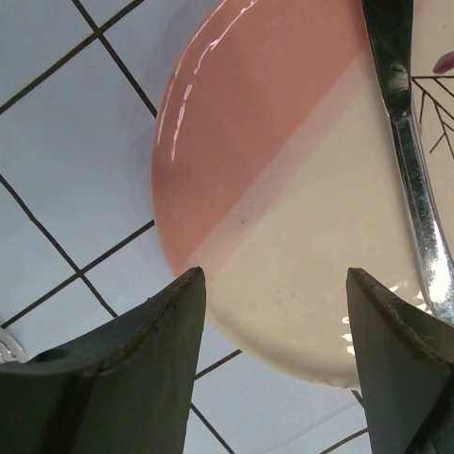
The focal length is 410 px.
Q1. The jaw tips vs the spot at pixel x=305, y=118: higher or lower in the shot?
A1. lower

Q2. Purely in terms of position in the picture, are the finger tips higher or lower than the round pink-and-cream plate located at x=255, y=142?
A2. lower

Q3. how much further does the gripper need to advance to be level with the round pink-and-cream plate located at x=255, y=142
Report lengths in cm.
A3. 7

